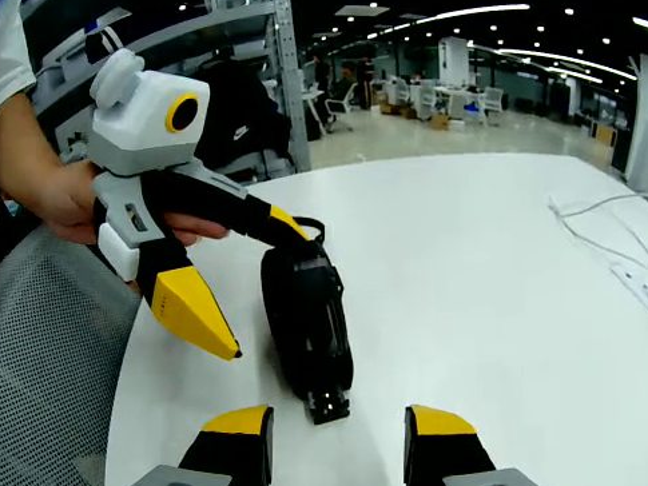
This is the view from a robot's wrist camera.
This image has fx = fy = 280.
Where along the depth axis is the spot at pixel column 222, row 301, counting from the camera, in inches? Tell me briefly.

Depth: 10.6 inches.

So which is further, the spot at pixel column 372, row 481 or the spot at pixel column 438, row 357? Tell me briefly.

It's the spot at pixel column 438, row 357.

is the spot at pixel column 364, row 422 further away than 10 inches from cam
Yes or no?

no

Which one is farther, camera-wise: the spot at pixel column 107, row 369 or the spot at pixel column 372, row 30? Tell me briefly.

It would be the spot at pixel column 372, row 30.

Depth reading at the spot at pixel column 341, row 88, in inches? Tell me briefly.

152.4 inches from the camera.

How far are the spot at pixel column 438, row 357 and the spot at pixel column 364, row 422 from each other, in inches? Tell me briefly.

~3.0 inches

